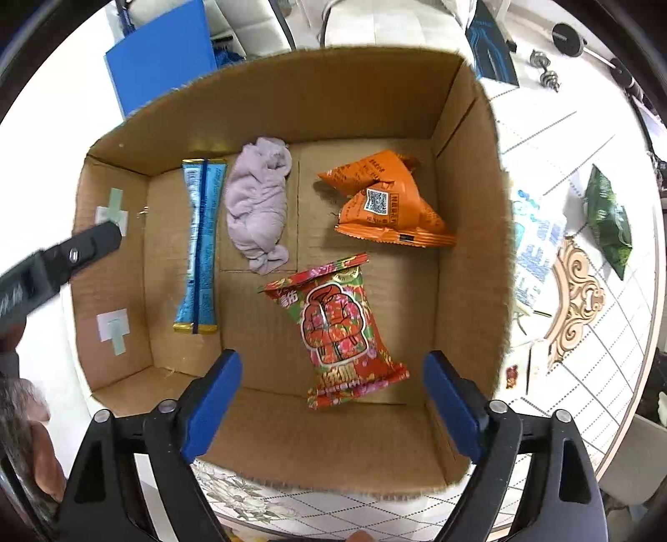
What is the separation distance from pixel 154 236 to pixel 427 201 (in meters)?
0.290

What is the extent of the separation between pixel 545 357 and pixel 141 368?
45.9cm

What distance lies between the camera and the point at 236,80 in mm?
118

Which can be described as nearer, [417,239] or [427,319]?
[417,239]

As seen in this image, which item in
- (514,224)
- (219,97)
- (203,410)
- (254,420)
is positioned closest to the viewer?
(203,410)

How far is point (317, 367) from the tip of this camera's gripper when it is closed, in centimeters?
5.9

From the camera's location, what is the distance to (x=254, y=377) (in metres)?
0.234

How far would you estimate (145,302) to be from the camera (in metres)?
0.253

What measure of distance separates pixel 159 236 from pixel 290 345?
19.4cm

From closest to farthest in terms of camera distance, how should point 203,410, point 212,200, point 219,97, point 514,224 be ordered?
point 203,410 → point 514,224 → point 219,97 → point 212,200

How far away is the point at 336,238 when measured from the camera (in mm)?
210

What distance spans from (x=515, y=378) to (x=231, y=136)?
0.355 metres

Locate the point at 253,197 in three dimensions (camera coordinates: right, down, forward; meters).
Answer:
(-0.058, -0.064, 0.177)

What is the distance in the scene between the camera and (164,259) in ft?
0.799

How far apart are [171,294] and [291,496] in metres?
0.303

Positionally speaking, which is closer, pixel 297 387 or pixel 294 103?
pixel 294 103

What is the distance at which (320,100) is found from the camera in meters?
0.148

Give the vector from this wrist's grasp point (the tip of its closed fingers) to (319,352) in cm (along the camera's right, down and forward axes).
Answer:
(-0.9, 1.4, 5.3)

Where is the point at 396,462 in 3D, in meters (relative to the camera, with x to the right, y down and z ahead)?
(0.043, 0.117, 0.134)

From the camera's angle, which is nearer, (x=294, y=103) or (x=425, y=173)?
(x=294, y=103)

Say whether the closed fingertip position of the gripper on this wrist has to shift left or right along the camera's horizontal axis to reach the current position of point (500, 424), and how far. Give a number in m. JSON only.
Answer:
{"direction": "right", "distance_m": 0.050}

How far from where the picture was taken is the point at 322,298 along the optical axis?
184mm

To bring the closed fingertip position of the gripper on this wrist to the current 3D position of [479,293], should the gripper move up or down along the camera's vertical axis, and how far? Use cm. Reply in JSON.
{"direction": "up", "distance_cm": 3.1}

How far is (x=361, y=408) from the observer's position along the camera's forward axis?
0.685ft

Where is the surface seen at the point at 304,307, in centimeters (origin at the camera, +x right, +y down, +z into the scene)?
(-1.9, 1.7, 18.4)

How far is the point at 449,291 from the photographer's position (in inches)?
6.88

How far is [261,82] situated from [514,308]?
192 millimetres
